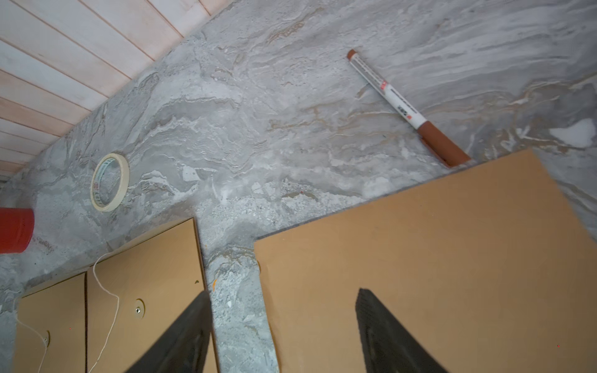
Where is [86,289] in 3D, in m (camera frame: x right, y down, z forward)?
(-0.329, 0.162, 0.342)

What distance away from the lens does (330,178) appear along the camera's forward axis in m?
0.210

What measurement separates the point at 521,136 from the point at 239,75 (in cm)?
29.3

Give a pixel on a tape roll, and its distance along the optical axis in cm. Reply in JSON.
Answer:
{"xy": [110, 182], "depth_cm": 36.8}

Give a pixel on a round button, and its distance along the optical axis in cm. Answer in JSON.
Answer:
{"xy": [139, 310], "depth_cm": 28.3}

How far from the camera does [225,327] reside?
0.229m

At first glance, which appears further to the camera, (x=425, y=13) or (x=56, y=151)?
(x=56, y=151)

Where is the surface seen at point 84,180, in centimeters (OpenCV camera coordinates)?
(-39.3, -0.6, 40.5)

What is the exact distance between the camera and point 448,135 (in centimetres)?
17.5

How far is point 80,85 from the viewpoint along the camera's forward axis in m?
0.416

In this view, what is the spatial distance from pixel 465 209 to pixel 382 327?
140 millimetres

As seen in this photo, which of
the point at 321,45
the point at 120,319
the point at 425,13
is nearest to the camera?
the point at 425,13

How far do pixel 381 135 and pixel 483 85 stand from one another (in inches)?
3.29

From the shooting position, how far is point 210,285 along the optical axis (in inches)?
9.68

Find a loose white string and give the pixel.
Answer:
(106, 290)

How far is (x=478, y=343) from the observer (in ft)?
0.478

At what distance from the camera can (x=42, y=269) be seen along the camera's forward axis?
41.2 centimetres

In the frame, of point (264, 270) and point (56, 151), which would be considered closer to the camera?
point (264, 270)

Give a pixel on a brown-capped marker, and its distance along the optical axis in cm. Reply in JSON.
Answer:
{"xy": [400, 106], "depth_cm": 18.8}

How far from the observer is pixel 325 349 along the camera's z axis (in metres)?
0.183

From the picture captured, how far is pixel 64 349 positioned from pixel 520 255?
1.931 ft
